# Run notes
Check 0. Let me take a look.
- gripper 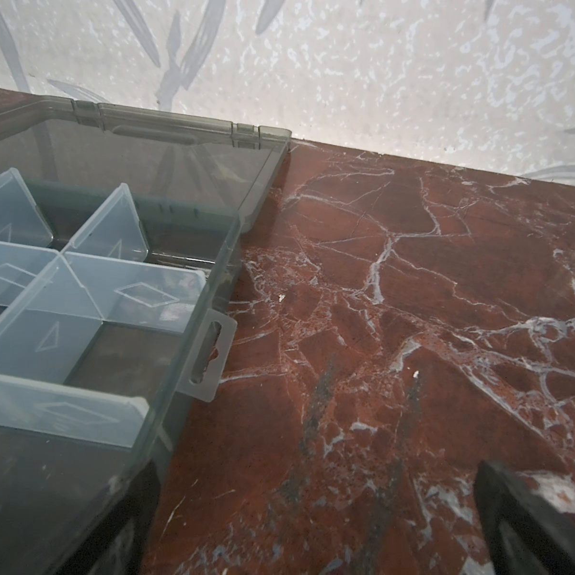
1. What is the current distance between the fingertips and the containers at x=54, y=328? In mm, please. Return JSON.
{"estimate_mm": 153}
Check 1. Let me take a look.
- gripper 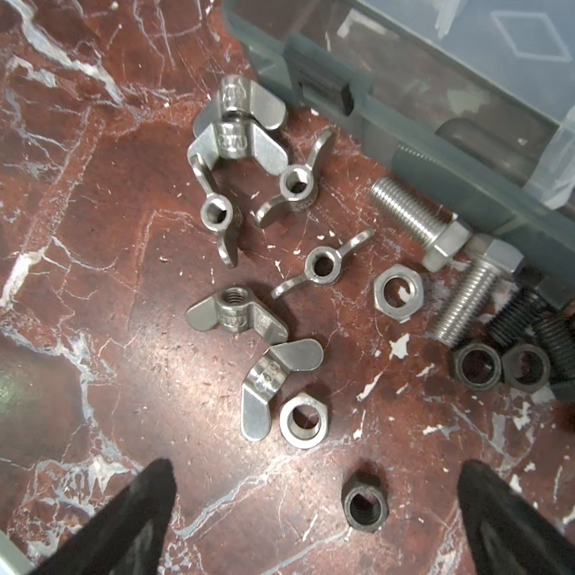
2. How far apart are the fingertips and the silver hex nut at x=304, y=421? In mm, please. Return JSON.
{"estimate_mm": 79}
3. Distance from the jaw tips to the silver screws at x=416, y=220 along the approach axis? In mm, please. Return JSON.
{"estimate_mm": 89}
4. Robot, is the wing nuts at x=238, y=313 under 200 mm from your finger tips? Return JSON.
{"estimate": true}
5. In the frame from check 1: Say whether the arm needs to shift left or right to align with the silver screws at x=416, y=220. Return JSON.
{"estimate": "right"}
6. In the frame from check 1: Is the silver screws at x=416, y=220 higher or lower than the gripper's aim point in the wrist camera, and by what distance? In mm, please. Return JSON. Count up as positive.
{"up_mm": 46}
